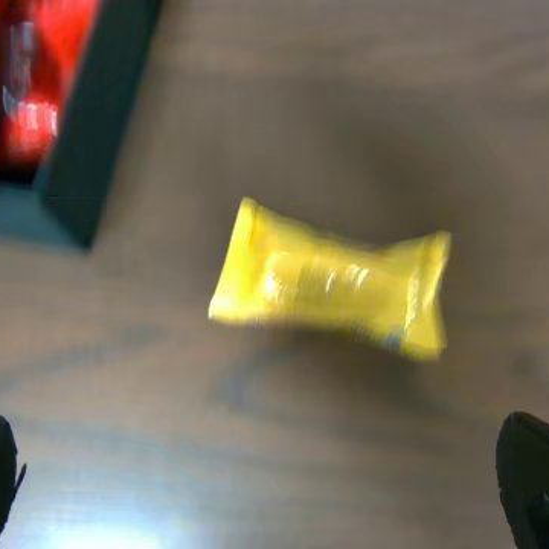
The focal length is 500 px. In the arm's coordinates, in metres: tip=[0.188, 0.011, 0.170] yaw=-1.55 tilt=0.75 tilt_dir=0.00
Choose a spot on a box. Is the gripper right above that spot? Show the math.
Box: pixel (48, 212)
Going straight down, the gripper lands at: (241, 442)
Offset right in the image ≈ -0.094 m
Offset up in the image ≈ 0.102 m
Image right, in the arm's axes = (cos(yaw), sin(yaw)) = (cos(-1.55), sin(-1.55)) = (0.021, -1.000)
Image up, in the arm's axes = (-sin(yaw), cos(yaw)) = (1.000, 0.021)
Move = offset right × image right + offset up × image up = -0.094 × (0.021, -1.000) + 0.102 × (1.000, 0.021) = (0.100, 0.096) m
Target = tip + move = (0.188, 0.011) + (0.100, 0.096) = (0.288, 0.107) m
Length of the move = √(0.100² + 0.096²) = 0.139 m
Lined up (within 0.02 m)? 0.139 ≥ 0.02, so no
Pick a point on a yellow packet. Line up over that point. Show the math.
Yellow packet: pixel (302, 279)
Going straight down, the gripper lands at: (241, 442)
Offset right in the image ≈ 0.032 m
Offset up in the image ≈ 0.084 m
Image right, in the arm's axes = (cos(yaw), sin(yaw)) = (cos(-1.55), sin(-1.55)) = (0.021, -1.000)
Image up, in the arm's axes = (-sin(yaw), cos(yaw)) = (1.000, 0.021)
Move = offset right × image right + offset up × image up = 0.032 × (0.021, -1.000) + 0.084 × (1.000, 0.021) = (0.085, -0.030) m
Target = tip + move = (0.188, 0.011) + (0.085, -0.030) = (0.273, -0.019) m
Length of the move = √(0.085² + (-0.030)²) = 0.090 m
Already lined up (within 0.02 m)? 0.090 ≥ 0.02, so no
